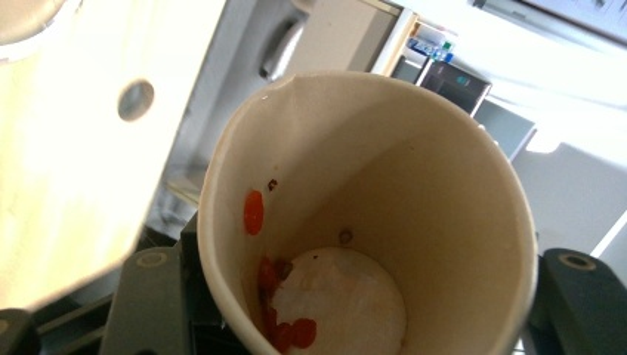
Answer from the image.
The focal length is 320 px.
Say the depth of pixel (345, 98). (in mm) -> approx. 100 mm
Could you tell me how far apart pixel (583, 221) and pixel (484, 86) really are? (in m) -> approx. 1.125 m
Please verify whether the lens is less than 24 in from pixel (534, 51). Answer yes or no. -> no
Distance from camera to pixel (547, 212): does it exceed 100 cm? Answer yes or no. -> yes
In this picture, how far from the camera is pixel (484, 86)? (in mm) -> approx. 1612 mm
